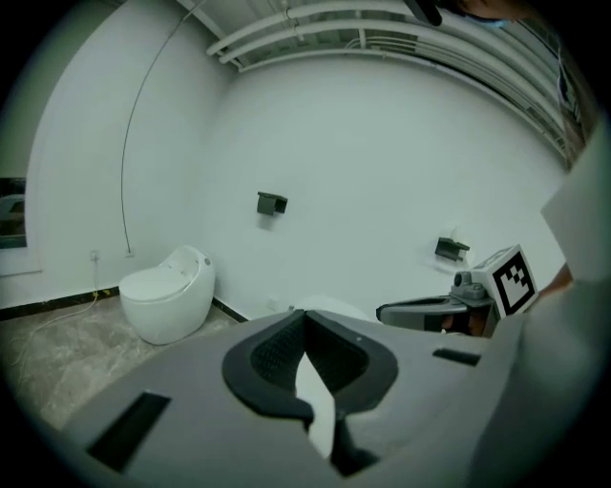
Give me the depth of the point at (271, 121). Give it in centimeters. Roughly 95.0 centimeters.
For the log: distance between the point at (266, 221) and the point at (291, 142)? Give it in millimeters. It comes to 600 millimeters.
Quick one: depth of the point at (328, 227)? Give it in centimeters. Close to 86.1 centimeters.
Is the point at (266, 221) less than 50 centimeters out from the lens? nope
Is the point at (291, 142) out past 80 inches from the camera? nope
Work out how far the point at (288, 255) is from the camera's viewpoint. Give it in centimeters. Depth: 95.0 centimeters.
